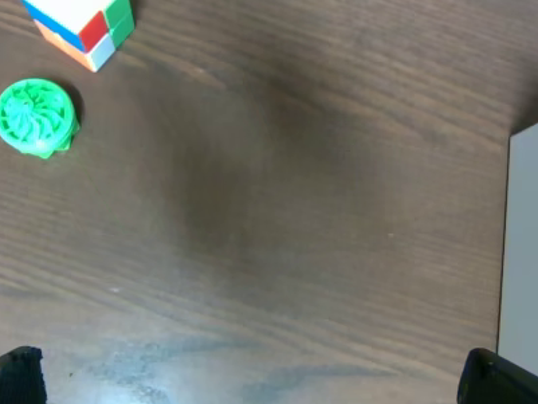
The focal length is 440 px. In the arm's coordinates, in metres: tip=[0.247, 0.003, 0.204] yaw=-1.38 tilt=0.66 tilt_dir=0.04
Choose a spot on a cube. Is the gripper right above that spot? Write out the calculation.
Cube: pixel (77, 4)
Where the gripper would land: (207, 327)
Error right in the image: about -0.094 m
Error up in the image: about 0.206 m
Image right, in the arm's axes = (cos(yaw), sin(yaw)) = (cos(-1.38), sin(-1.38)) = (0.190, -0.982)
Image up, in the arm's axes = (-sin(yaw), cos(yaw)) = (0.982, 0.190)
Move = error right * image right + error up * image up = -0.094 * (0.190, -0.982) + 0.206 * (0.982, 0.190) = (0.184, 0.131) m
Goal = tip + move = (0.247, 0.003) + (0.184, 0.131) = (0.431, 0.134) m
Distance to move = sqrt(0.184^2 + 0.131^2) = 0.226 m
Lined up (within 0.02 m)? 0.226 >= 0.02, so no
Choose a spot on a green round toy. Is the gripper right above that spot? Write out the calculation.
Green round toy: pixel (35, 110)
Where the gripper would land: (207, 327)
Error right in the image: about -0.122 m
Error up in the image: about 0.144 m
Image right, in the arm's axes = (cos(yaw), sin(yaw)) = (cos(-1.38), sin(-1.38)) = (0.190, -0.982)
Image up, in the arm's axes = (-sin(yaw), cos(yaw)) = (0.982, 0.190)
Move = error right * image right + error up * image up = -0.122 * (0.190, -0.982) + 0.144 * (0.982, 0.190) = (0.118, 0.147) m
Goal = tip + move = (0.247, 0.003) + (0.118, 0.147) = (0.365, 0.150) m
Distance to move = sqrt(0.118^2 + 0.147^2) = 0.189 m
Lined up (within 0.02 m)? 0.189 >= 0.02, so no
